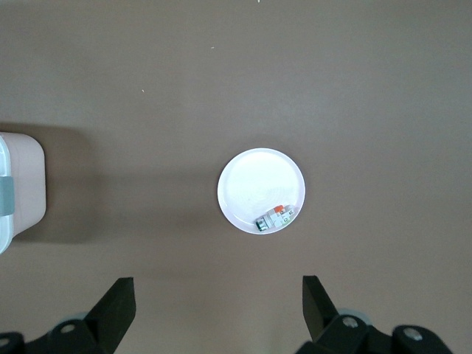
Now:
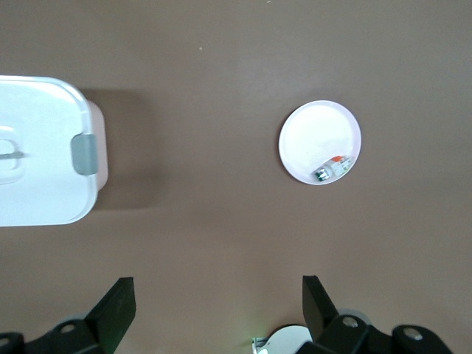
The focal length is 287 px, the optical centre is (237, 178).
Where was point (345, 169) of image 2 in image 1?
[286, 220]
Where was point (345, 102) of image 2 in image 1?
[290, 150]
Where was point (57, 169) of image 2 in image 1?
out of view
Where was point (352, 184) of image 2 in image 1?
[297, 234]
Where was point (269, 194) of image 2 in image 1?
[209, 239]
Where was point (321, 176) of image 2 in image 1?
[260, 226]
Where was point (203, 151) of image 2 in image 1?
[142, 192]
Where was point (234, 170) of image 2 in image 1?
[173, 213]
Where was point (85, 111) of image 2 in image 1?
[2, 153]
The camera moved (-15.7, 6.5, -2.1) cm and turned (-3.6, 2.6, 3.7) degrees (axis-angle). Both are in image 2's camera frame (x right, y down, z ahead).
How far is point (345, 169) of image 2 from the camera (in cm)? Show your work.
In image 1: (286, 220)
Lens distortion: small
Without the rotation = (286, 220) rotated by (3.6, -2.6, -3.7) degrees = (274, 199)
Shift in x = 274 − 345 = -71 px
Pixels from centre = 274 − 237 = 37 px
Depth = (focal length × move right − pixels from centre × move ahead) / shift = (287 × (-15.7) − 37 × (-2.1)) / (-71) = (-4505.9 − (-77.7)) / (-71) = -4428.2 / (-71) = 62.4 cm
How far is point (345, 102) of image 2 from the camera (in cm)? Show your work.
In image 1: (290, 150)
Lens distortion: small
Without the rotation = (290, 150) rotated by (3.6, -2.6, -3.7) degrees = (275, 129)
Shift in x = 275 − 345 = -70 px
Pixels from centre = 275 − 237 = 38 px
Depth = (focal length × move right − pixels from centre × move ahead) / shift = (287 × (-15.7) − 38 × (-2.1)) / (-70) = (-4505.9 − (-79.8)) / (-70) = -4426.1 / (-70) = 63.2 cm
